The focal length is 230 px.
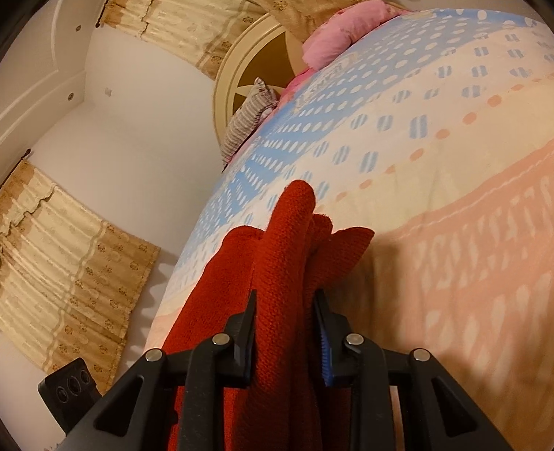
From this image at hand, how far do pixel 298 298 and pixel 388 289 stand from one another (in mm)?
75

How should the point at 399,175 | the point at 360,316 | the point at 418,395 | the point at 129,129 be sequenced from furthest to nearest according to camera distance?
the point at 129,129
the point at 399,175
the point at 360,316
the point at 418,395

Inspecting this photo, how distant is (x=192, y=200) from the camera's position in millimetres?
2261

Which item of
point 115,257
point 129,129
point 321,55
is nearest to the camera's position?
point 321,55

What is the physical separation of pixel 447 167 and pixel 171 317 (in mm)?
728

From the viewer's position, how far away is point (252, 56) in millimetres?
1276

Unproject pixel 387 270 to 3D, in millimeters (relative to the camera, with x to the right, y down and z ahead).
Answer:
(73, 29, 135)

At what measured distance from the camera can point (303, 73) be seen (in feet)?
4.014

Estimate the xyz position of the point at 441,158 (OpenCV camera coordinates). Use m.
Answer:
(0.126, -0.054, 0.135)

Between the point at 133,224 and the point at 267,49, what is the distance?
71.44 inches

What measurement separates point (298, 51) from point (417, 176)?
5.068ft

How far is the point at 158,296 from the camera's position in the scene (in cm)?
169.3

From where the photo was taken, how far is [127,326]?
1352 millimetres

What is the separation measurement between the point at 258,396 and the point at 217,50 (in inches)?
74.79

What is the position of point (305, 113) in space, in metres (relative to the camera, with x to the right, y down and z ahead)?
(0.076, -0.311, 0.565)

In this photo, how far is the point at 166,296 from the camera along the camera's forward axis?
33.90 inches

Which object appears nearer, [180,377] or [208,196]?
[180,377]

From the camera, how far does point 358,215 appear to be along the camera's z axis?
190 millimetres

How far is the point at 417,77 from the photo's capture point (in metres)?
0.209

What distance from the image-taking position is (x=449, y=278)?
9.4cm

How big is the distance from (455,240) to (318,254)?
8.5cm

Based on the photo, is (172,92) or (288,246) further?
(172,92)

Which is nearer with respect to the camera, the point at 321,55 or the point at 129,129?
the point at 321,55
